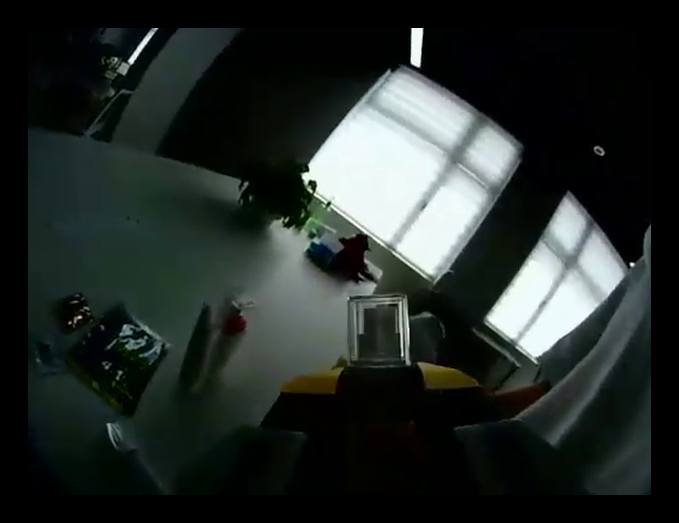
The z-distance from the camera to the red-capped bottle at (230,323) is 0.30 metres.
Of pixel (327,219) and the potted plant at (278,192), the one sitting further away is pixel (327,219).
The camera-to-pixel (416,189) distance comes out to 2.40 metres.
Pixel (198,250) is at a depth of 0.62 metres.
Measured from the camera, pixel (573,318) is 2.06 metres away.
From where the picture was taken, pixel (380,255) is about 2.50 metres away.
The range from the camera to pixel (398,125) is 2.33 metres.
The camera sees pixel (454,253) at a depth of 2.39 metres.
